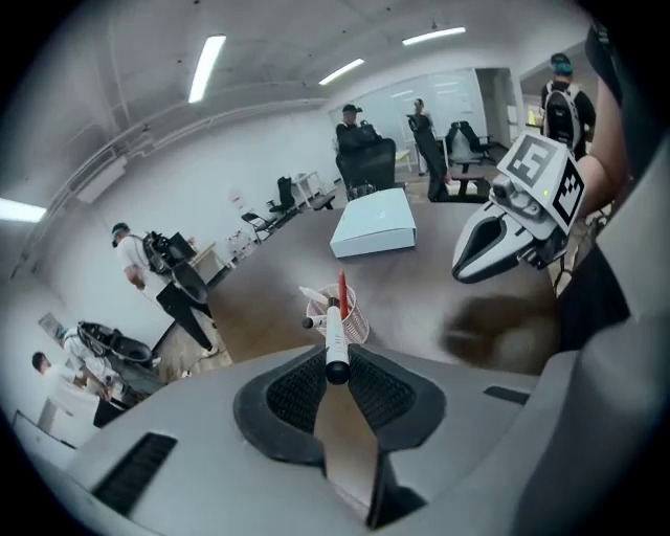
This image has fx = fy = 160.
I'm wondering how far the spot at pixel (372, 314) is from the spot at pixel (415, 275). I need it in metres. approximately 0.137 m
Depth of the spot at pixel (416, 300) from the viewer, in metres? approximately 0.303 m
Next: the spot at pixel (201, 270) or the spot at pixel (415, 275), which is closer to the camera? the spot at pixel (415, 275)
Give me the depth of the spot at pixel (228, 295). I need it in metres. approximately 0.623 m
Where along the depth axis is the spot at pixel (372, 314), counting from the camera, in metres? approximately 0.320 m
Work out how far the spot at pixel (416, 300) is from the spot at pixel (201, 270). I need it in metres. approximately 3.811 m
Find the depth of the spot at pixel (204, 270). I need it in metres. approximately 2.751 m
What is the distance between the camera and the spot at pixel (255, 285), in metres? approximately 0.590 m
